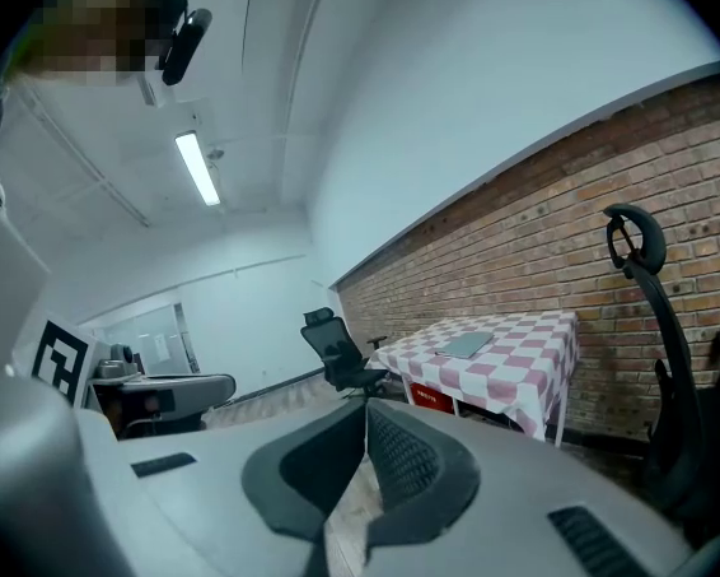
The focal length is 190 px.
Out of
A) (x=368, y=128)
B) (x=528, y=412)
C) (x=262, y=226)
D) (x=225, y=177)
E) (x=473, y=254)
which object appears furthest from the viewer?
(x=262, y=226)

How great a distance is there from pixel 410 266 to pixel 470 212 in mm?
662

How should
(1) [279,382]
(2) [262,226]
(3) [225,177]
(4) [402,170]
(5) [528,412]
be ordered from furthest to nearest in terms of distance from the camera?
(2) [262,226]
(1) [279,382]
(3) [225,177]
(4) [402,170]
(5) [528,412]

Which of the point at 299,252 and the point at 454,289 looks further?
the point at 299,252

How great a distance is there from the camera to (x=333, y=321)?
82.60 inches

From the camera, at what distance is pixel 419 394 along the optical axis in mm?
1358

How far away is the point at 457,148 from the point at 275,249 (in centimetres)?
316.7

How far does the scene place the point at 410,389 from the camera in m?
1.03

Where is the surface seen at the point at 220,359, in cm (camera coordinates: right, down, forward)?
(-230.6, 113.4, 265.1)

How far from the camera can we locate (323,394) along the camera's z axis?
2328 millimetres

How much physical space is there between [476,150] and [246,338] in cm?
354.3

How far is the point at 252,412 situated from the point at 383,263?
2652 mm

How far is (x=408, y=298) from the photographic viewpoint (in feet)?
5.35

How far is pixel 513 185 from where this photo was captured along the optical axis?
2.290 ft

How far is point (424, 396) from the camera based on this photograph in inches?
51.60

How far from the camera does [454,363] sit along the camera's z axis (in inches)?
22.36

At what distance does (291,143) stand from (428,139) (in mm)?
1941

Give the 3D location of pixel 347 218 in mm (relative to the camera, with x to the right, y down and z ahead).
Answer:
(-131, -750, 2010)

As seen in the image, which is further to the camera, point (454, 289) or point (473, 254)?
point (454, 289)

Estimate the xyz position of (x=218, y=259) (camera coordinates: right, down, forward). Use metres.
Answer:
(-2.422, -0.532, 2.882)

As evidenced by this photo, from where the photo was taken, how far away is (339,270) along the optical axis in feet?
8.69

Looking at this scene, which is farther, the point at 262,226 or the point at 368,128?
the point at 262,226

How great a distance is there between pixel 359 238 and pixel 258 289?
212.8cm
